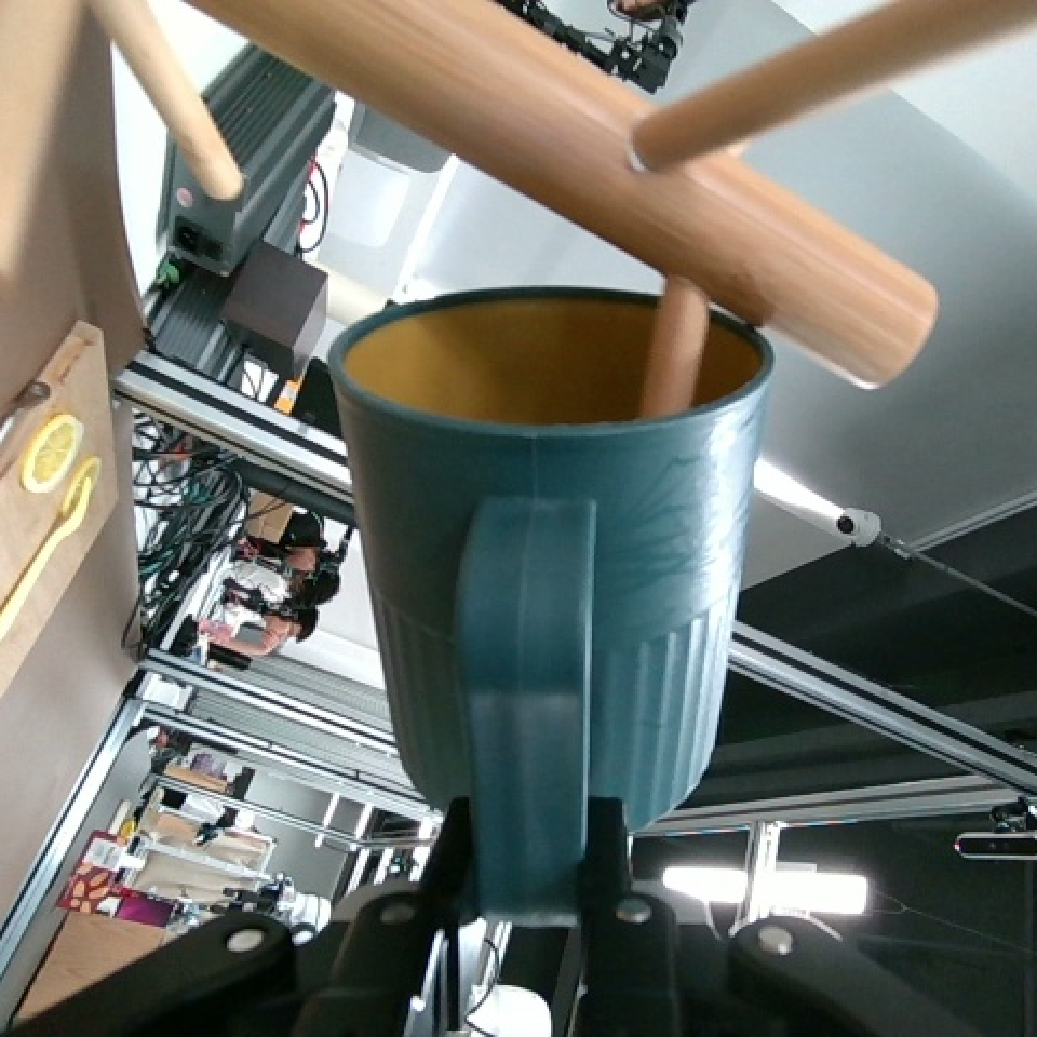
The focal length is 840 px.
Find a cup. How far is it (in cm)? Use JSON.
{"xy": [549, 541], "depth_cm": 11.2}
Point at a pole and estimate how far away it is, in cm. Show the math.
Position in the image: (603, 176)
Edge pixels: (540, 203), (610, 79)
Size in pixels = sqrt((610 - 540)**2 + (203 - 79)**2) = 142 px
Real size ~ 2.4 cm
Distance = focal length * real size / size in pixels = 840 * 2.4 / 142 = 14.2 cm
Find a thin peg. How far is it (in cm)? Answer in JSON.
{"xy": [672, 357], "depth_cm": 15.8}
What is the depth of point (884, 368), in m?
0.163
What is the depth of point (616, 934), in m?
0.112
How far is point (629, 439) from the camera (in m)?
0.114
